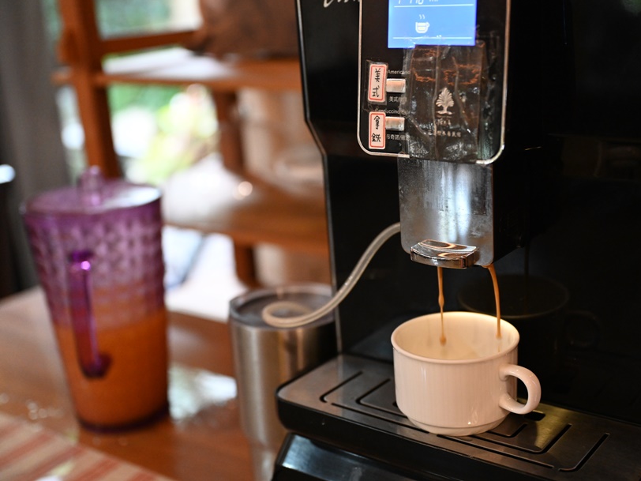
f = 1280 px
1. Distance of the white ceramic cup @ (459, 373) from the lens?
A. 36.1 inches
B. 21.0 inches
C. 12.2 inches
A. 36.1 inches
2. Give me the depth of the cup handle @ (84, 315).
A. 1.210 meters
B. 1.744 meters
A. 1.210 meters
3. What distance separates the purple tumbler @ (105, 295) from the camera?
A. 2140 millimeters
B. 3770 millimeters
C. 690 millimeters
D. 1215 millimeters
D. 1215 millimeters
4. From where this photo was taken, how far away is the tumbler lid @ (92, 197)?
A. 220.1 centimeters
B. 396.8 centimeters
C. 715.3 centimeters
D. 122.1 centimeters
D. 122.1 centimeters
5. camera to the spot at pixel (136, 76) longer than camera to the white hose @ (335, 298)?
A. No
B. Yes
B. Yes
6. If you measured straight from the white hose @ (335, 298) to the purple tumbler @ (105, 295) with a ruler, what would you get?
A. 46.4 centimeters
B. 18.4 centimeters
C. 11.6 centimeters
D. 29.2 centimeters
D. 29.2 centimeters
